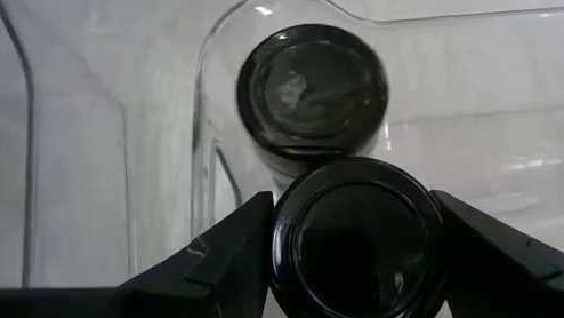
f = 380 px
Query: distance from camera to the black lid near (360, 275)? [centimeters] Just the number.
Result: 8.9
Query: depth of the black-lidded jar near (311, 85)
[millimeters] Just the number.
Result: 105
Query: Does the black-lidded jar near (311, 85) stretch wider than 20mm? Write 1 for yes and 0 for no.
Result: 1
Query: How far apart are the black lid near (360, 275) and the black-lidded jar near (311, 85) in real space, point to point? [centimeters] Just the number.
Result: 5.2
